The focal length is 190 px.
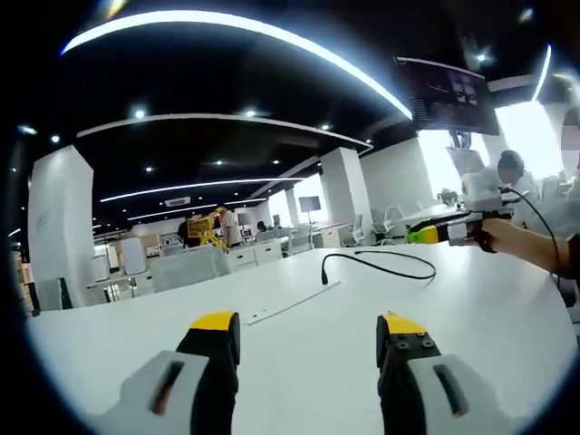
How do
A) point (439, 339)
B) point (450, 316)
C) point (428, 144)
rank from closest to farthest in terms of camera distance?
point (439, 339) < point (450, 316) < point (428, 144)

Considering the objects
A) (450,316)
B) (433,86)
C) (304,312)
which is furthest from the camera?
(433,86)

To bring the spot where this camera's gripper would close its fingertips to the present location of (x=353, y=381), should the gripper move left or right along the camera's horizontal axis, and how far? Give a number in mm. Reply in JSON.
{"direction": "right", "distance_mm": 60}

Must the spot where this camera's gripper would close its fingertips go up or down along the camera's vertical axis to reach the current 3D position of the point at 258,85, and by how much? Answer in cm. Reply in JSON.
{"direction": "up", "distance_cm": 188.9}

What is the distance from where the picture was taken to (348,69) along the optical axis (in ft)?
5.120

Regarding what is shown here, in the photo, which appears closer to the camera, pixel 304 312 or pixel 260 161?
pixel 304 312

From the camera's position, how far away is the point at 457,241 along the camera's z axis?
0.778 ft

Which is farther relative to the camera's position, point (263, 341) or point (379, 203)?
point (379, 203)

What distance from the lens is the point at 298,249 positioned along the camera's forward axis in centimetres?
282.6

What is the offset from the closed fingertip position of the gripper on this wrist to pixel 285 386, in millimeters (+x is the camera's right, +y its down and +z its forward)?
(-20, 150, 47)

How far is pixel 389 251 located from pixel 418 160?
4.330 metres

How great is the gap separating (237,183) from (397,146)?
14.858 ft

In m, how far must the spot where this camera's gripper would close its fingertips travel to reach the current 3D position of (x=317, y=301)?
0.339

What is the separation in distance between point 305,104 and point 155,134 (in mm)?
2533

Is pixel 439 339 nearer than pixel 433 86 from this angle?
Yes

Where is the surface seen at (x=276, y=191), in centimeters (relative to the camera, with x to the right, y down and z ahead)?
(-87.5, -100.4, 601.3)

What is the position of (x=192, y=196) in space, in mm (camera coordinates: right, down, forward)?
(-3451, -833, 5156)

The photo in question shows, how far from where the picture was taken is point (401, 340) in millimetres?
75

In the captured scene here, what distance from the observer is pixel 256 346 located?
272 mm

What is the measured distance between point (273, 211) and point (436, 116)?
579.8 centimetres

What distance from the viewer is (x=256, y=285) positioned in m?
0.645

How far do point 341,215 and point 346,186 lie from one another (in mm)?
711

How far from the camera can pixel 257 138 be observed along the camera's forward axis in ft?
11.192

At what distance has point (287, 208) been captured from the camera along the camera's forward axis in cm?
599.8

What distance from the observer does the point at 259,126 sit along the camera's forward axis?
301.8cm

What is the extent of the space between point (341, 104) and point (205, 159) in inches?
116.45

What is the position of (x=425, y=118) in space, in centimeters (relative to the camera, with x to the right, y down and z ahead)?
(50.0, -43.3, 58.6)
